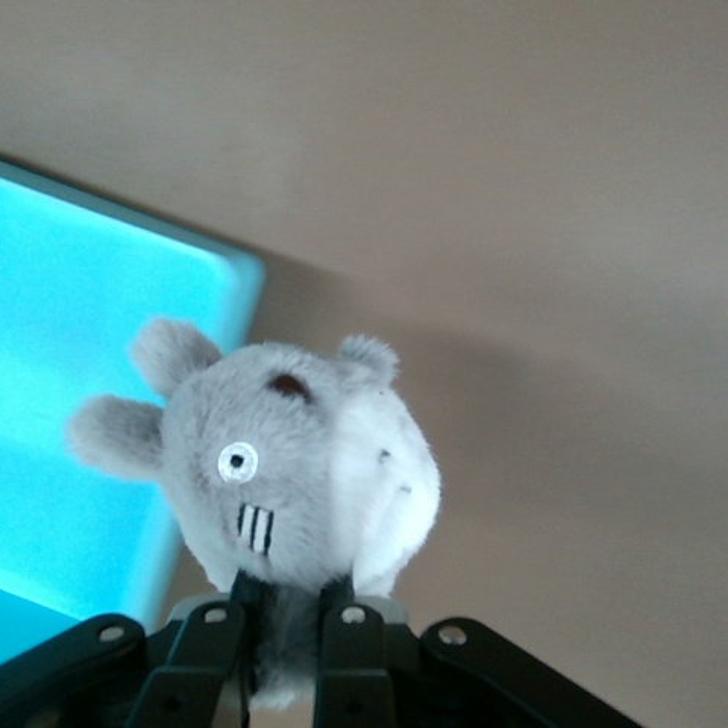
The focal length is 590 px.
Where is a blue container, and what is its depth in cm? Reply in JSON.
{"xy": [2, 287], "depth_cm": 37.9}
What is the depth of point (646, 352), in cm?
34.7
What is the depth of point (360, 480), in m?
0.135
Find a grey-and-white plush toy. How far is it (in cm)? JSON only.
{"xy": [291, 463], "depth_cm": 13.1}
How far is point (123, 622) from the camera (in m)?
0.116
